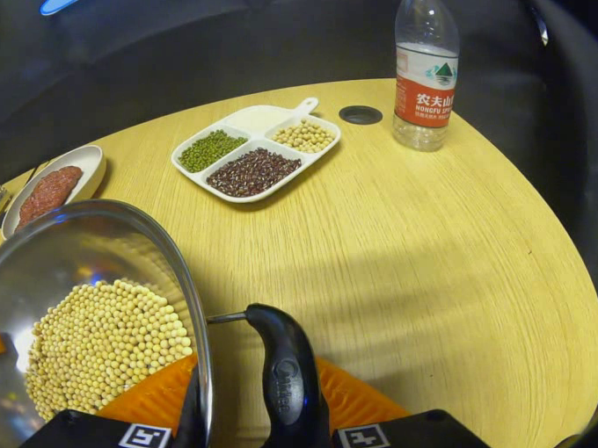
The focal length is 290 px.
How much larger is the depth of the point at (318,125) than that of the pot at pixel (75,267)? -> Approx. 135 millimeters.
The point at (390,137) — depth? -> Approx. 311 millimeters.
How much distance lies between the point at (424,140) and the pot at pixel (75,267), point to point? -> Approx. 370 millimeters.
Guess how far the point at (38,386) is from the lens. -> Approx. 119 millimeters.
